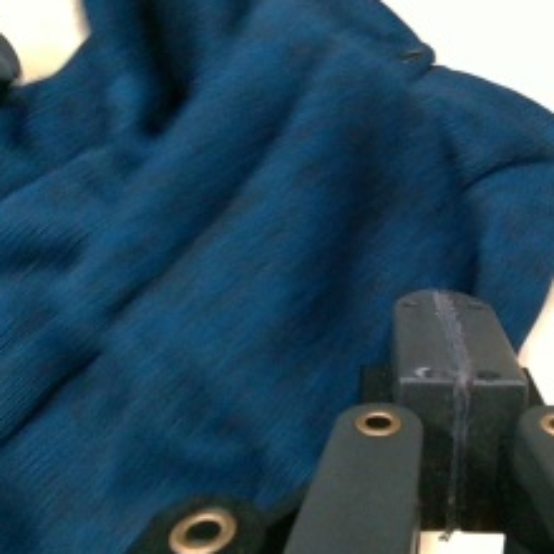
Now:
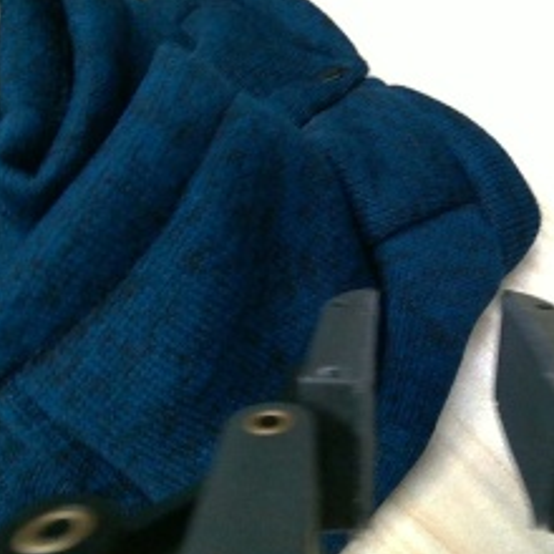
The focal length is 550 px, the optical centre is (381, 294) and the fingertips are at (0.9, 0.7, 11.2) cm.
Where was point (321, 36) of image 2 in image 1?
[388, 27]
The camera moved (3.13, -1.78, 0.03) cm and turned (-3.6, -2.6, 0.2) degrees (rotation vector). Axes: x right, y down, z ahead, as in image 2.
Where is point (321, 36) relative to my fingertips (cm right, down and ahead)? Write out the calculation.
Match in image 1: (388, 27)
Lens distortion: small
With the camera's turn undone = (388, 27) rotated by (3.6, 2.6, -0.2) degrees = (413, -18)
Shift in x = 413 − 321 = 92 px
Pixels from centre = 413 − 381 = 32 px
Depth = (focal length × move right − pixels from centre × move ahead) / shift = (550 × 3.13 − 32 × 0.03) / 92 = (1721.5 − 0.96) / 92 = 1720.54 / 92 = 18.7 cm
Right of the camera = (x − centre x) × depth / focal length = (321 − 381) × 18.7 / 550 = -2.0 cm
Down from the camera = (y − centre y) × depth / focal length = (36 − 294) × 18.7 / 550 = -8.8 cm
Offset = (right, down, depth) − fingertips = (-2.0, -8.8, 18.7) − (0.9, 0.7, 11.2) = (-2.9, -9.5, 7.5) cm
If I closed now, would that point be between the fingertips? no
